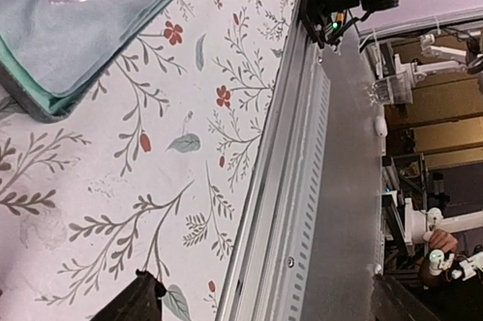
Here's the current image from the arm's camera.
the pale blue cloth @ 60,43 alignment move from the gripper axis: Left 3.8 in, up 2.6 in.
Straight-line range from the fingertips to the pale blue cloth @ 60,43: 5.5 in.
